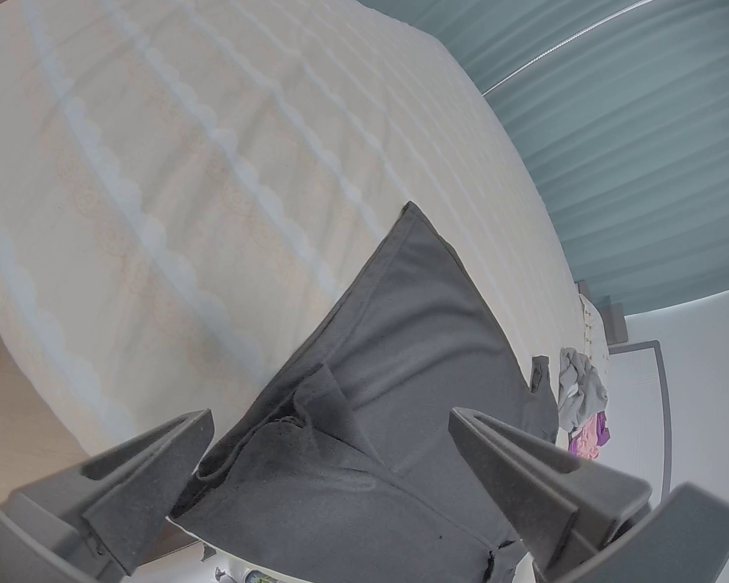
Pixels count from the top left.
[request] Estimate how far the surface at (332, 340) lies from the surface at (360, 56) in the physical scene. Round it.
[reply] ~42 cm
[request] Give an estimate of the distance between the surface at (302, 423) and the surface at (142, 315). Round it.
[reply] ~11 cm
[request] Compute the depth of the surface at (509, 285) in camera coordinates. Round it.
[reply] ~43 cm
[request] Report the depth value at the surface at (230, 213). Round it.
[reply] ~14 cm
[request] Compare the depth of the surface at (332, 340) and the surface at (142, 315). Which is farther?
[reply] the surface at (332, 340)
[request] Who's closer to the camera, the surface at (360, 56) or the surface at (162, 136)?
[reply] the surface at (162, 136)
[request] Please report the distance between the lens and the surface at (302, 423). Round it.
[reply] ~14 cm
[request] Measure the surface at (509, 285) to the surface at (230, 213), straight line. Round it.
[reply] ~44 cm
